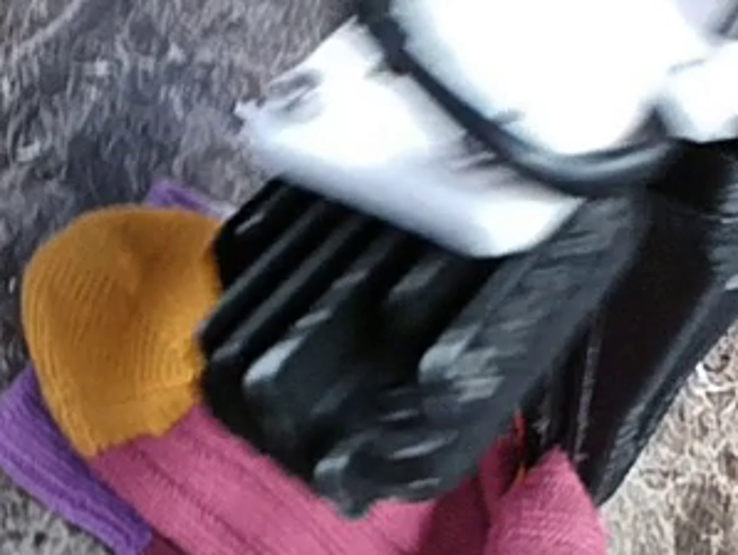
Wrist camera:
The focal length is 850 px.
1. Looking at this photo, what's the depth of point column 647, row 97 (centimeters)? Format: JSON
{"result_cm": 8.3}
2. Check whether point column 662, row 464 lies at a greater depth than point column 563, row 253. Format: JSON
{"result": true}
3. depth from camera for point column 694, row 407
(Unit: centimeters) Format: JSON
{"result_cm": 23.5}
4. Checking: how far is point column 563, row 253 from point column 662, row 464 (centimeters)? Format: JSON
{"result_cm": 15.9}
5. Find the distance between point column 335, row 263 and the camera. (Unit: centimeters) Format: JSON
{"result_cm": 8.3}
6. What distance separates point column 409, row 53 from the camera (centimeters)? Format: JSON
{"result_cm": 9.1}
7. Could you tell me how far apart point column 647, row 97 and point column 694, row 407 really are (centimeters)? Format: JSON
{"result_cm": 17.5}
